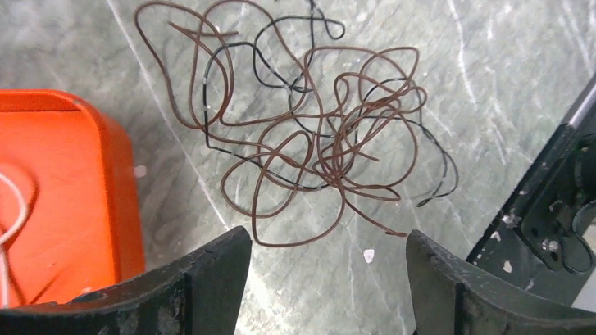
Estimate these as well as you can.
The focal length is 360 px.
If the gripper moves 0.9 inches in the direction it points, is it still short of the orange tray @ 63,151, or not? Yes.
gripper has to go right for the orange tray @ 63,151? No.
